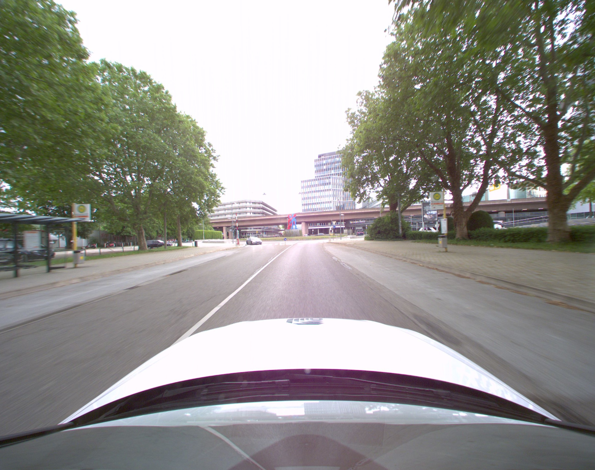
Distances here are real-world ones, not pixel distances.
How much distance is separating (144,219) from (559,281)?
32426 mm

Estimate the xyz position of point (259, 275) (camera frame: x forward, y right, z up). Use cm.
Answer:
(852, -162, -157)

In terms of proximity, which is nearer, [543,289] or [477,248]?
[543,289]

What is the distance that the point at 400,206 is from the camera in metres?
37.6

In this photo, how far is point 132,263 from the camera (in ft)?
44.9

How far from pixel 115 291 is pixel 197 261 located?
8.85 metres

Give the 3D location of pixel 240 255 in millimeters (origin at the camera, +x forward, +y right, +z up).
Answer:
(18985, -5240, -1853)

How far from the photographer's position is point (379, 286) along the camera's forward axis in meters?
6.39

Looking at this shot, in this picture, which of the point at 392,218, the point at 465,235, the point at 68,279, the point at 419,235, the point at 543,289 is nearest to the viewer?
the point at 543,289

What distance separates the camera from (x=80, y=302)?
6.10 meters

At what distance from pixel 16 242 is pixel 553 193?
2601cm

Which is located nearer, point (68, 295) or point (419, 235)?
point (68, 295)

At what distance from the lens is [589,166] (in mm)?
13310

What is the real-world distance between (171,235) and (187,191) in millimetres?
44614

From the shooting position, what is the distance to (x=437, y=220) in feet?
137

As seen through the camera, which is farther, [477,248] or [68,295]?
[477,248]

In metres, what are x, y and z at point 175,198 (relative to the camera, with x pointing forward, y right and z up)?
(24.62, -13.96, 3.83)

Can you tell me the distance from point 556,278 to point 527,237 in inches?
487

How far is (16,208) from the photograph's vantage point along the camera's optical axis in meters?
28.3

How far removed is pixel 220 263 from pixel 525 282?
13632 mm

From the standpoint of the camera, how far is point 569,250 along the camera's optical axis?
1063 centimetres

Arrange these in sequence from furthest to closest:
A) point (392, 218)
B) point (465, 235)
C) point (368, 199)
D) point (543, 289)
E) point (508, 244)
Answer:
point (368, 199)
point (392, 218)
point (465, 235)
point (508, 244)
point (543, 289)

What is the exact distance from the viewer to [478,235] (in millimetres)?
18459
